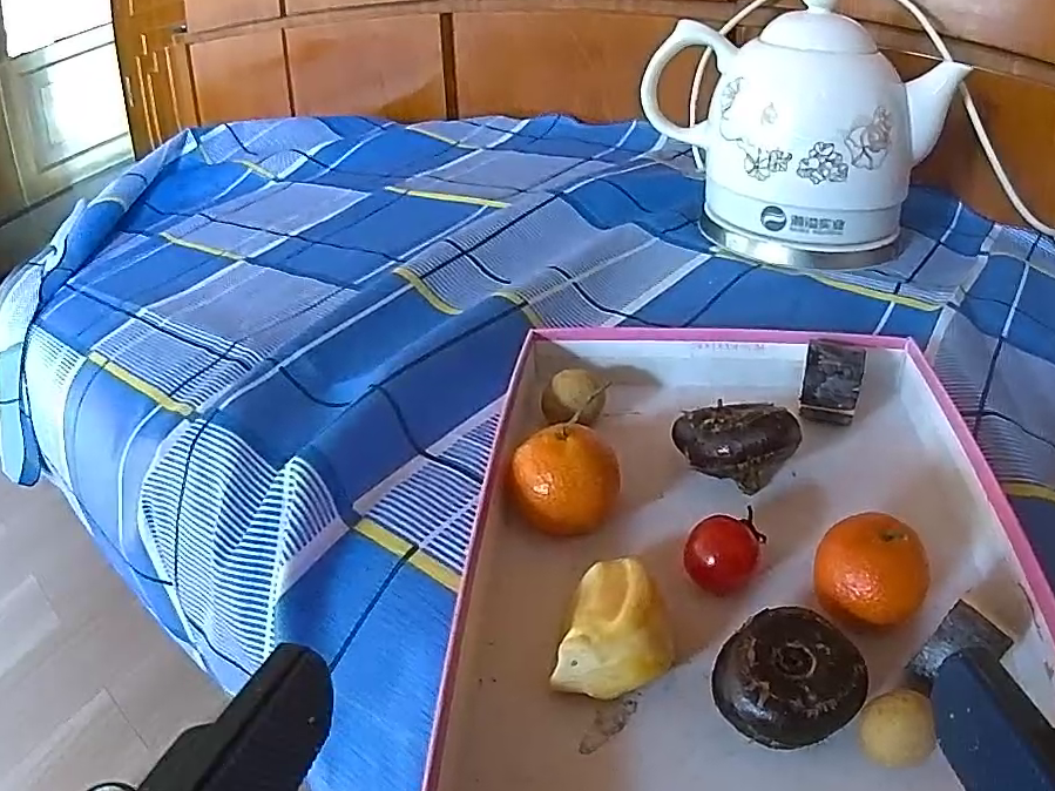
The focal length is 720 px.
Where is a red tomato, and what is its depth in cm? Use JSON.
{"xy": [722, 553], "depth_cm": 23.5}
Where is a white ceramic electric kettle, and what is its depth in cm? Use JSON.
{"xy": [807, 136], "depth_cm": 42.1}
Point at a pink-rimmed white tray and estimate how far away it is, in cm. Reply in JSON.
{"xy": [461, 629], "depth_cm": 20.2}
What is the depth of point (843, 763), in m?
0.192
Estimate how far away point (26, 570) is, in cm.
88.8
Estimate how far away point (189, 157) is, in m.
0.685
